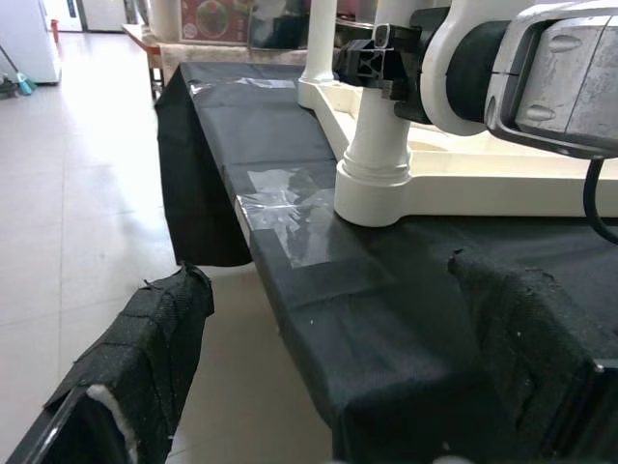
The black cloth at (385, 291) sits 9 inches from the camera.
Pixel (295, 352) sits 8 inches from the camera.
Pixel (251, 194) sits 13 inches from the camera.
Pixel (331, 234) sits 11 inches from the camera.
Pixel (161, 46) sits 33 inches from the camera.
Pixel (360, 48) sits 10 inches from the camera.
